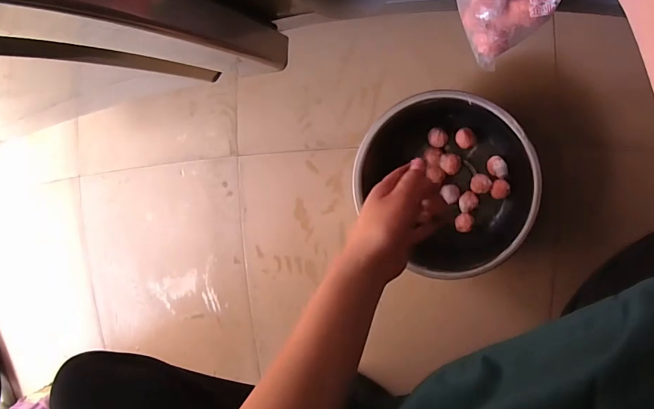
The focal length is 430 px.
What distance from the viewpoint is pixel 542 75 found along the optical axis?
19.61 inches

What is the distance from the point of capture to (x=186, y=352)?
822mm

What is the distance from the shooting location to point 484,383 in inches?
11.60

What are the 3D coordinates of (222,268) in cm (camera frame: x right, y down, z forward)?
(-19.2, 11.1, 76.0)

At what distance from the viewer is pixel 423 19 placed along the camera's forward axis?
0.547m

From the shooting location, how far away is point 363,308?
1.208 feet

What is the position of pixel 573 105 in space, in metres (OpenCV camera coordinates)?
(0.313, -0.138, 0.484)

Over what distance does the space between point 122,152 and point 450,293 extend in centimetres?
70.7

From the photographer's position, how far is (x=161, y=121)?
0.776m

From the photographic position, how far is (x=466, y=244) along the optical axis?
0.564 m

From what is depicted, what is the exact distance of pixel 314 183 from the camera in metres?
0.664

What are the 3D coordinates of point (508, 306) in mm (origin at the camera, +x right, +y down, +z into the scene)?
(252, 141, 551)

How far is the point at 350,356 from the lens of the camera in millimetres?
353
